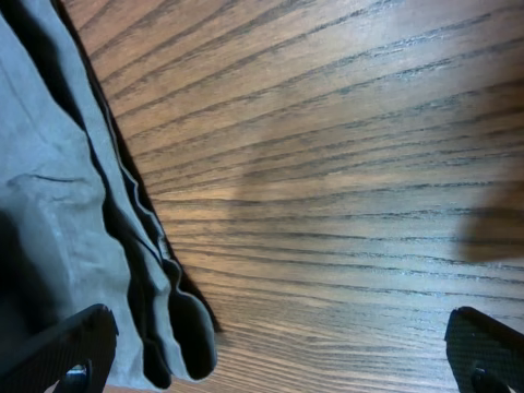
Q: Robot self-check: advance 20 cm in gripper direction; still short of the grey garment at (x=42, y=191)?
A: Nope
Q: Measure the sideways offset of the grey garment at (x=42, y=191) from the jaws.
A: 12.6 cm left
